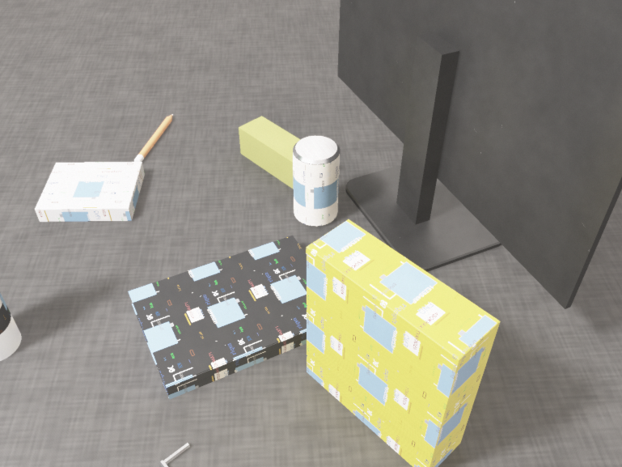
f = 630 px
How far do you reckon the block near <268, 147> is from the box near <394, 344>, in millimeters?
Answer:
505 millimetres
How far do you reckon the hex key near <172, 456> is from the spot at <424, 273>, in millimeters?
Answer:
332 millimetres
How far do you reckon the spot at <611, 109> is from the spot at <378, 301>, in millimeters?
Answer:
273 millimetres
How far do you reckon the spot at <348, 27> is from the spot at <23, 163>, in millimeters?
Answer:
578 millimetres
